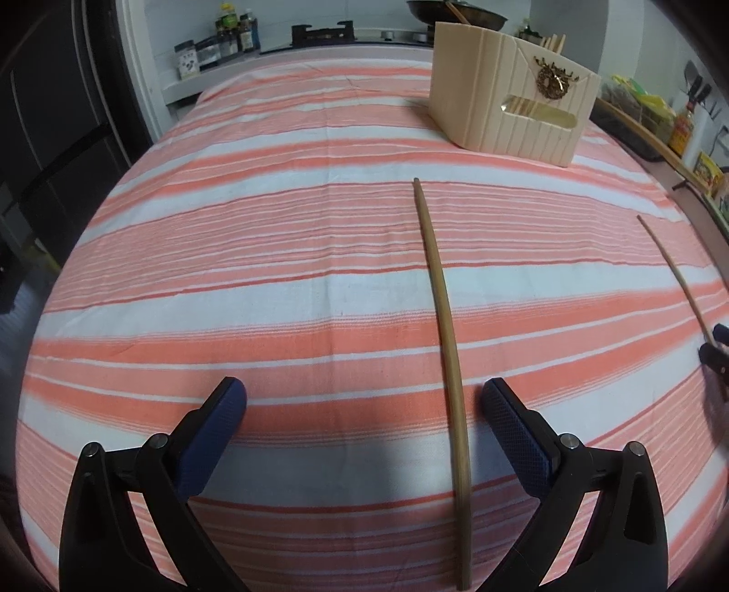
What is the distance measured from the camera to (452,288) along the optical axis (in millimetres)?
137

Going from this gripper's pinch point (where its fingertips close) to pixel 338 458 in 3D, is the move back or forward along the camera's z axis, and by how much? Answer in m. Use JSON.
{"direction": "back", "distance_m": 0.036}

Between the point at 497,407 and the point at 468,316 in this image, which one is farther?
the point at 468,316

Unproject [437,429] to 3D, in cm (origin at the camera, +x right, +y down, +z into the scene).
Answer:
(2.9, 5.0, 10.0)

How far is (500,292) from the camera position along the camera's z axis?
0.446ft

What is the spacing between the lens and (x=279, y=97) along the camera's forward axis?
333 millimetres

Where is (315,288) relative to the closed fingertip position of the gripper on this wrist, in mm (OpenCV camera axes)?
(-23, -41, 8)

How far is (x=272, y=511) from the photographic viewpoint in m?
0.081

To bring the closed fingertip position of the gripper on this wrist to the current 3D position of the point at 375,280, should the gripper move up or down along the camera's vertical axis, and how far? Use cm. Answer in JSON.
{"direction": "up", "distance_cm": 4.5}

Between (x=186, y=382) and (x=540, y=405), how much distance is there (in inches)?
6.38

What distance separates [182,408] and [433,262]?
144 millimetres

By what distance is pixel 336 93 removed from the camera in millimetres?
323

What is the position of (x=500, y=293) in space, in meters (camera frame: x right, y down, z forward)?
(0.072, -0.004, 0.135)

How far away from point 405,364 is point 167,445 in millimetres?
95

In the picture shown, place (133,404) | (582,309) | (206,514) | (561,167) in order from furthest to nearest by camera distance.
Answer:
1. (561,167)
2. (582,309)
3. (133,404)
4. (206,514)

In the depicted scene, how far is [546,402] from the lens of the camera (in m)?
0.102

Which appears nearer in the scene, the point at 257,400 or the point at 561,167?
the point at 257,400

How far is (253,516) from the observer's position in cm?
7.9

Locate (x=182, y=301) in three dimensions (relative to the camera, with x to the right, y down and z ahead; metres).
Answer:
(-0.100, 0.000, 0.134)

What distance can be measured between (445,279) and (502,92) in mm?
184

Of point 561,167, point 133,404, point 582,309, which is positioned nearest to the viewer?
point 133,404

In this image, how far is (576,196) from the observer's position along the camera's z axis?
19.4 cm

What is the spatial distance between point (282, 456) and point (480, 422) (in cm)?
8.0

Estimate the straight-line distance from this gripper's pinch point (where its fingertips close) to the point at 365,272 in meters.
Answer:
0.051

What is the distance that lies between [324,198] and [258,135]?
0.501 feet

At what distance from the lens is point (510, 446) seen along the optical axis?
77mm

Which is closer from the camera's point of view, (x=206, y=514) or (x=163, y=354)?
(x=206, y=514)
